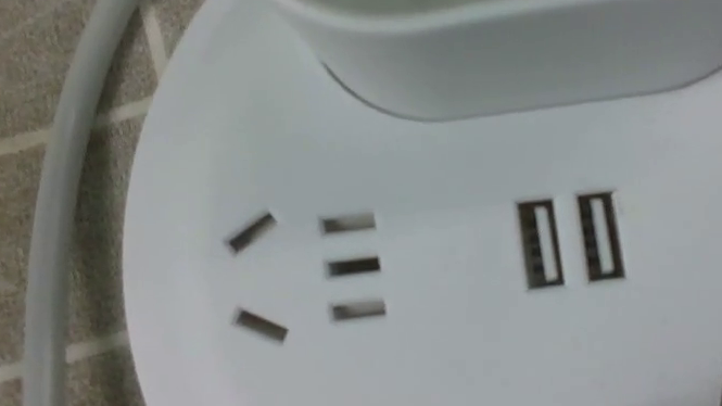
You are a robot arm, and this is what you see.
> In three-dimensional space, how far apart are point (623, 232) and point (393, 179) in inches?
1.3 inches
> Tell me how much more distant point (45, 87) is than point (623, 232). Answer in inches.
1.8 inches
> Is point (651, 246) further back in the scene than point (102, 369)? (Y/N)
N
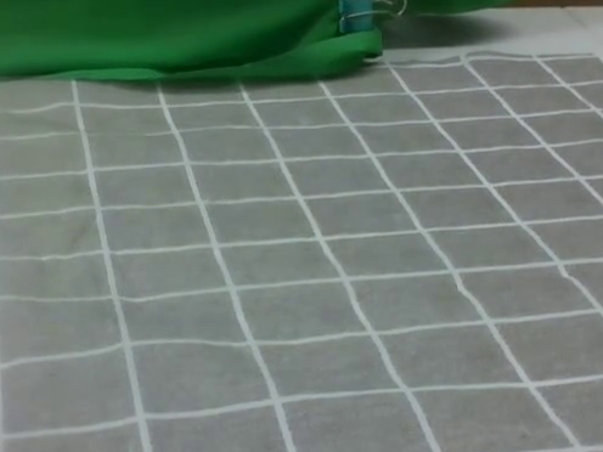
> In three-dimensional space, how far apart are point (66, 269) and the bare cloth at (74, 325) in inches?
1.5 inches
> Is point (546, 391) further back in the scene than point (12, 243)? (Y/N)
N
